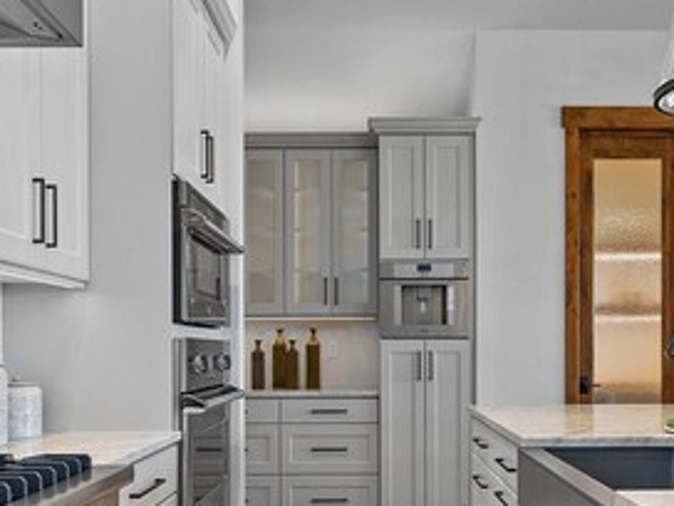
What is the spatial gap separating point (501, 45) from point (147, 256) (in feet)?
9.92

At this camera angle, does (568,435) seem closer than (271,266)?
Yes

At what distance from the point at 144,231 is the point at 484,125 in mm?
2718

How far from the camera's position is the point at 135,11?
2626 mm

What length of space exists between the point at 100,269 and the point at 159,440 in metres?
0.60

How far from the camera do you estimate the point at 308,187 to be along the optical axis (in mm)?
5424

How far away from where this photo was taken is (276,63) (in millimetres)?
5258

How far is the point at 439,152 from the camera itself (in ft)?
16.3

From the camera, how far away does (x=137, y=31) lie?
2.61 m

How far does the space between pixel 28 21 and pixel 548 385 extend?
11.7 feet

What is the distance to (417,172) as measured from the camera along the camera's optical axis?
4.95 meters

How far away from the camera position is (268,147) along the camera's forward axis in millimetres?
5444

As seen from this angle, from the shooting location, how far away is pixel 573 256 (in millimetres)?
4557

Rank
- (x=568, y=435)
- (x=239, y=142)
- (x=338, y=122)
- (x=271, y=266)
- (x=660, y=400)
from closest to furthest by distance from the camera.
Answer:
(x=568, y=435), (x=239, y=142), (x=660, y=400), (x=271, y=266), (x=338, y=122)

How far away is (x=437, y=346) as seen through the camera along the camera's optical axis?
4.83 metres

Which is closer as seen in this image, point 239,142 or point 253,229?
point 239,142

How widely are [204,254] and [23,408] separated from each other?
33.3 inches

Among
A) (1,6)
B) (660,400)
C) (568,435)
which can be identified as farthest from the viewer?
(660,400)

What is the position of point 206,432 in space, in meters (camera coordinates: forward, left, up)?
(2.67, 0.44, -0.61)

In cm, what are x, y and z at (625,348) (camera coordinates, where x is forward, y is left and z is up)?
(455, -169, -56)

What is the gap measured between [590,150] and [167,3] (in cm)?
289

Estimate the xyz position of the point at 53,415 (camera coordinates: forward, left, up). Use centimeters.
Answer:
(244, 86, -50)

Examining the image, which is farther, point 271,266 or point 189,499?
point 271,266
